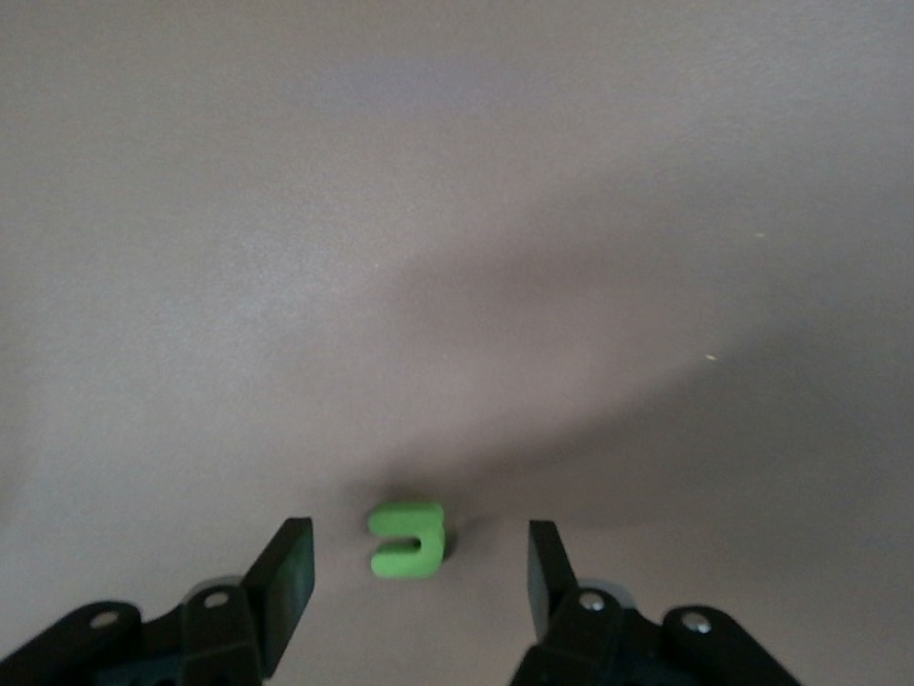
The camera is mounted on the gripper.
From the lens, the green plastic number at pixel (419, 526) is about 17.9 centimetres away.
